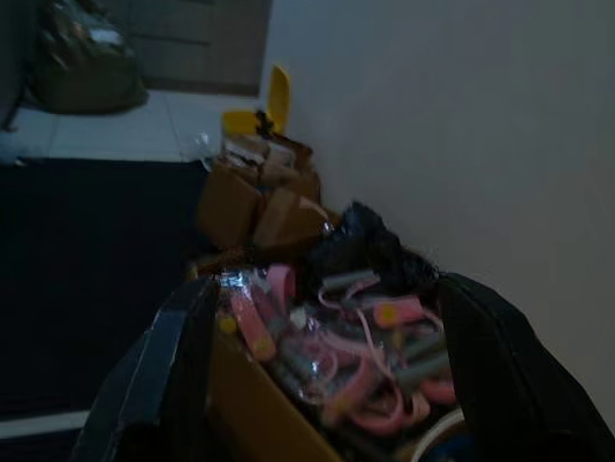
- sensor-to-pixel column 232, row 339 distance: 77.6 cm
- relative depth pixel column 250, row 206 wrt pixel column 377, row 451: 59.5 cm
- measured depth of pixel column 329, row 336: 78.9 cm
